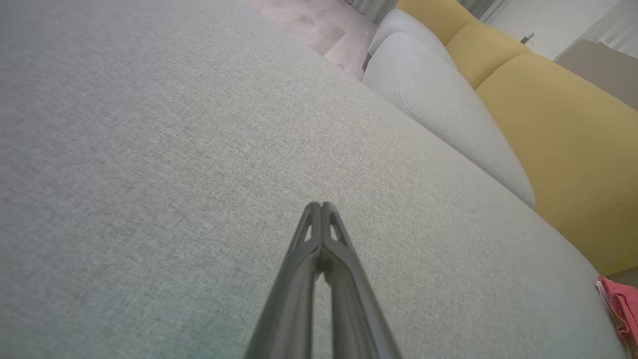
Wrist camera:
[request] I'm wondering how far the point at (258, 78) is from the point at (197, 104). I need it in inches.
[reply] 3.2
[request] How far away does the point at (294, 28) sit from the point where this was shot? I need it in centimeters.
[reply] 149.8
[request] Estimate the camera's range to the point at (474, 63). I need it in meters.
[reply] 1.601
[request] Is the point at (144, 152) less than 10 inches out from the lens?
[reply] Yes
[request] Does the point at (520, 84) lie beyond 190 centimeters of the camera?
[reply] No
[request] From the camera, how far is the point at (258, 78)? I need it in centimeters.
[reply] 24.1
